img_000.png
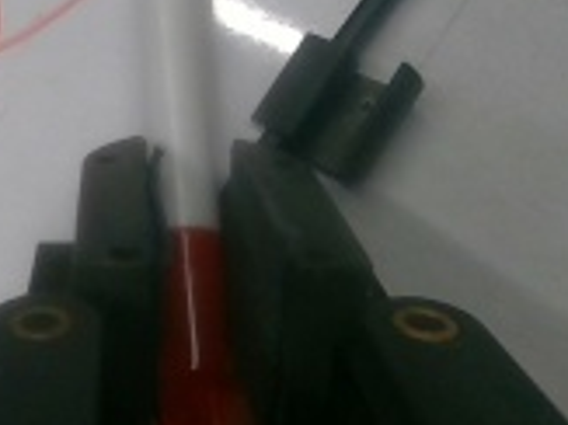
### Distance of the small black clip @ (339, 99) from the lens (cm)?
11 centimeters.

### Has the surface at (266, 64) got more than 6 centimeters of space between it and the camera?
Yes.

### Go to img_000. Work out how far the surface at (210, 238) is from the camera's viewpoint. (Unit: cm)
10 centimeters.

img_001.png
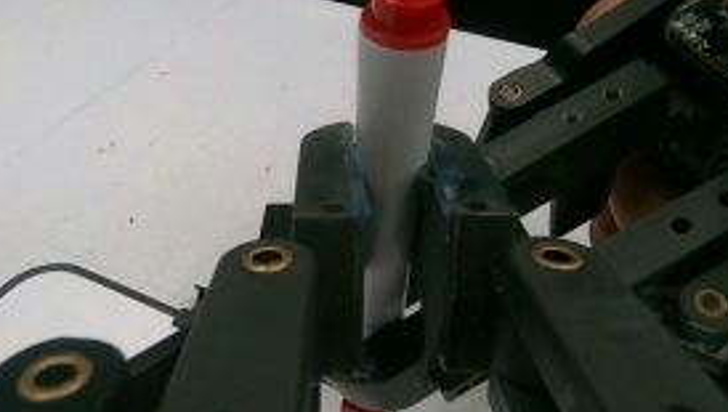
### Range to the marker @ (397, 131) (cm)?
9 centimeters.

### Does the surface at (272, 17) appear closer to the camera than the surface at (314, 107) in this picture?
No.

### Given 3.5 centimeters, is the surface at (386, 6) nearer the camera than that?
No.

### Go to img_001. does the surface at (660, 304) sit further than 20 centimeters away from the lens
No.

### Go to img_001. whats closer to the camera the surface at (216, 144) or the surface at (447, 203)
The surface at (447, 203).

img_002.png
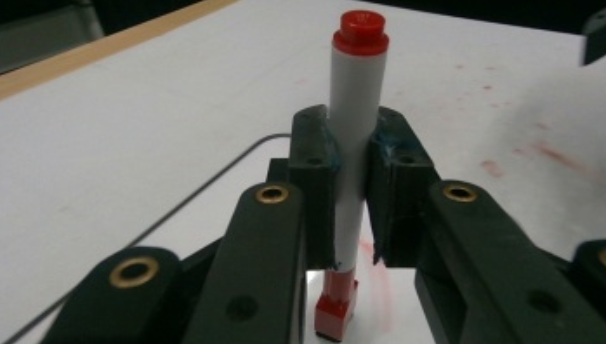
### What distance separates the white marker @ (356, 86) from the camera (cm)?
9 centimeters.

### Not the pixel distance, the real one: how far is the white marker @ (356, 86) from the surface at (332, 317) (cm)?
8 centimeters.

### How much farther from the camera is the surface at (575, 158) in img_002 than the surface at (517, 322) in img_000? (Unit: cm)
12 centimeters.

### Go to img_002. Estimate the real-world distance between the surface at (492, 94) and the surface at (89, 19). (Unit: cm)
163 centimeters.

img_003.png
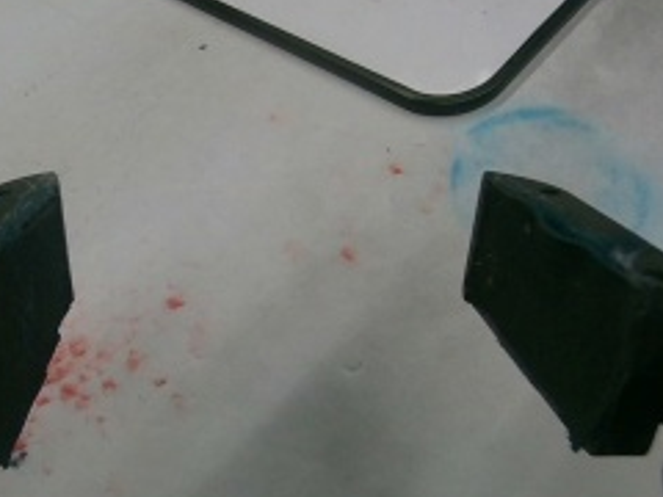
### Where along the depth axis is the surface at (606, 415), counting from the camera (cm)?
8 centimeters.

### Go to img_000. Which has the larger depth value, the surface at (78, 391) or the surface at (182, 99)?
The surface at (182, 99).

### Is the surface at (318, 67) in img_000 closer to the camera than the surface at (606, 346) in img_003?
No.

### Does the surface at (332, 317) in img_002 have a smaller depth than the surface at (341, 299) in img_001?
No.

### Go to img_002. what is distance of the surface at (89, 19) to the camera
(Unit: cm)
147 centimeters.

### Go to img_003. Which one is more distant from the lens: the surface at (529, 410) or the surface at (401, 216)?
The surface at (401, 216).

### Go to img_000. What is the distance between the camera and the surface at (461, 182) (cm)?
11 centimeters.

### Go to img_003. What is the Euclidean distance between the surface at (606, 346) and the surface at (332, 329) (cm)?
7 centimeters.

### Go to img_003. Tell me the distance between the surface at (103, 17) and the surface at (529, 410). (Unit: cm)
19 centimeters.

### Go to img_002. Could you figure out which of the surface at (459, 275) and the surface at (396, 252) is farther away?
The surface at (396, 252).

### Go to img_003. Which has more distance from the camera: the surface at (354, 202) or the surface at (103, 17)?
The surface at (103, 17).

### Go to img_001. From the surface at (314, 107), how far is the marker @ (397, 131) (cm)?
24 centimeters.

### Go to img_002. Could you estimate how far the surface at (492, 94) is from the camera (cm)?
28 centimeters.

